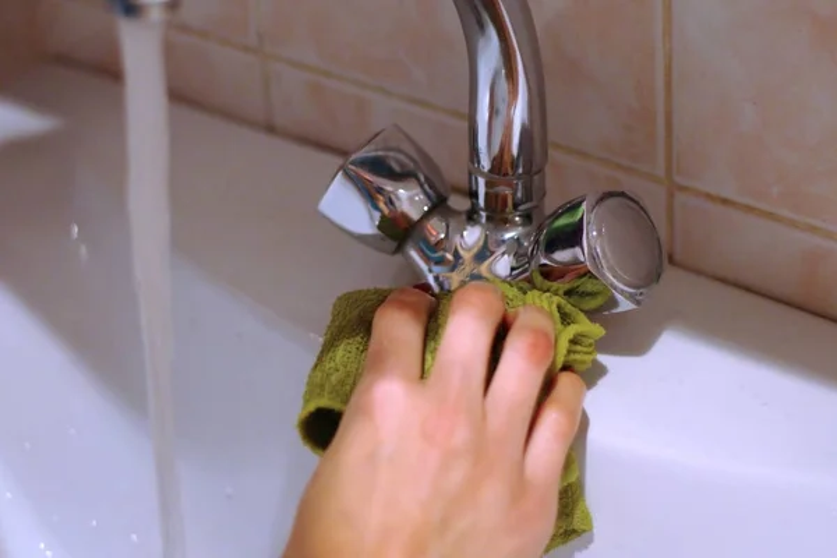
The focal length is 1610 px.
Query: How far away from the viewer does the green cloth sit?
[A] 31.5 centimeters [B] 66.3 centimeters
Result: [B]
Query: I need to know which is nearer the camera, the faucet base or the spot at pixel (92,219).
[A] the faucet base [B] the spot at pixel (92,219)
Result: [A]
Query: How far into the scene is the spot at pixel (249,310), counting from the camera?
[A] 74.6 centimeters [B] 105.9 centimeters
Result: [A]
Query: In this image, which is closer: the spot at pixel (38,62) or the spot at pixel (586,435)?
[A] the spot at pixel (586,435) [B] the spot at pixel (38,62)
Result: [A]
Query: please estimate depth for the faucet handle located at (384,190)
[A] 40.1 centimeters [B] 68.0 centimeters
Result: [B]
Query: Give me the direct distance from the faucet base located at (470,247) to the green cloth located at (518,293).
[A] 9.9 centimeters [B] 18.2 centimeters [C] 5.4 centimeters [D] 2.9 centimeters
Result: [D]
